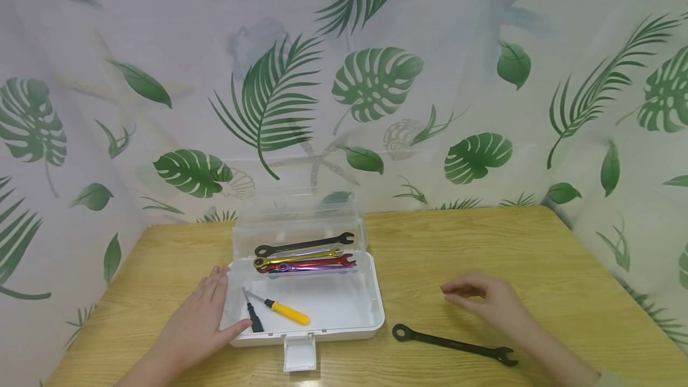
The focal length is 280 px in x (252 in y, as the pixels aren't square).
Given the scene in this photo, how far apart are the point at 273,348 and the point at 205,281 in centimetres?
17.0

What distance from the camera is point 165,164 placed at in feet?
1.814

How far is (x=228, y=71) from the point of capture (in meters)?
0.430

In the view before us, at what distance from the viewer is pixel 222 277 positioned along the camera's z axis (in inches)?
19.16

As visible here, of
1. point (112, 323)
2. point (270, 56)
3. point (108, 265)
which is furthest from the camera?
point (108, 265)

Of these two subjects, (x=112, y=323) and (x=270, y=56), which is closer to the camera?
(x=270, y=56)

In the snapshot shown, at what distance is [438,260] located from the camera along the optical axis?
575mm

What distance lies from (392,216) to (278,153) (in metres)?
0.321

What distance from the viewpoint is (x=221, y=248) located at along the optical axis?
63.9 centimetres

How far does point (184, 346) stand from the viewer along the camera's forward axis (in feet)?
1.255

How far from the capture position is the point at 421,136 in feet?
1.741

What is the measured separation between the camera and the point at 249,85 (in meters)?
0.448

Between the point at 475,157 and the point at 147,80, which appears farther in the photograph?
the point at 475,157

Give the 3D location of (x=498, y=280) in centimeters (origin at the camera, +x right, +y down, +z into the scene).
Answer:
(23.8, 14.2, 40.4)

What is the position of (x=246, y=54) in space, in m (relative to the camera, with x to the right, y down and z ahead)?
(-0.133, -0.229, 0.416)

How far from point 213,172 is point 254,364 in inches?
15.49

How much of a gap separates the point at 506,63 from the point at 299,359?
0.604m

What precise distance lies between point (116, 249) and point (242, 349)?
35.2 centimetres

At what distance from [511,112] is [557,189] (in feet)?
1.019

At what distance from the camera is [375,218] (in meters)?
0.677

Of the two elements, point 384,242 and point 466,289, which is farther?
point 384,242

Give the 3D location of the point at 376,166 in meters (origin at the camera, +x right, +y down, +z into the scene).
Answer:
(0.088, -0.062, 0.589)

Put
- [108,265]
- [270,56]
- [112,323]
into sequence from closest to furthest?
[270,56] → [112,323] → [108,265]
